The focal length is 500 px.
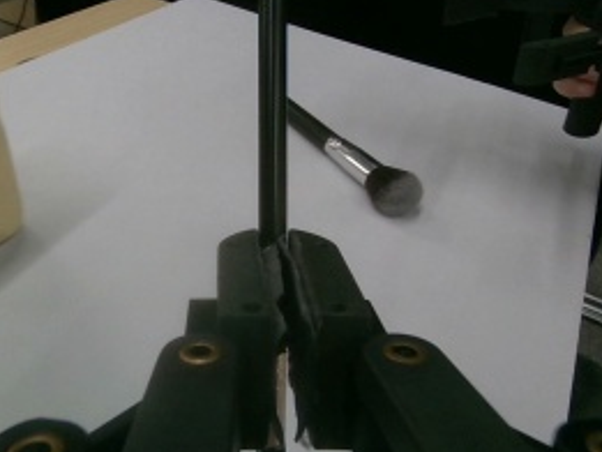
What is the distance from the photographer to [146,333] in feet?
0.83

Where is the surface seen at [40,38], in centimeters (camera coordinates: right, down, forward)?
(-29.2, -21.2, 52.8)

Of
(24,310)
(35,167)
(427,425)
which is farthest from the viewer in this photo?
(35,167)

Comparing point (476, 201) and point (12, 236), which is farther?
point (476, 201)

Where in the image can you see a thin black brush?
(271,93)

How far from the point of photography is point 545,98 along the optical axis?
2.152ft

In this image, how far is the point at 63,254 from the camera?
0.28 metres

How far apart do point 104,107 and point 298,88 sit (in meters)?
0.19

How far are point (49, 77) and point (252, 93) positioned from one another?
18.8cm

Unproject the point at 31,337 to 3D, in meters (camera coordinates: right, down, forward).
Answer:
(-0.138, 0.058, 0.237)

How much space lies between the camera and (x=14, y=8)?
1.75 m

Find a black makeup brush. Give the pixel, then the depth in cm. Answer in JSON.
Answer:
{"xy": [349, 164], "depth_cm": 39.0}

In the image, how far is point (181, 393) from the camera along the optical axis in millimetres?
61

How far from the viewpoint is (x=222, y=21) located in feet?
1.93

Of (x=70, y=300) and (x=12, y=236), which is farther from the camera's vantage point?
(x=12, y=236)

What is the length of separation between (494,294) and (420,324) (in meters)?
0.06

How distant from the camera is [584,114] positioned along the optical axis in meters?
0.40

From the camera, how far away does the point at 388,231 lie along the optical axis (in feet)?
1.17

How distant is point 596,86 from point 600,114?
27 millimetres
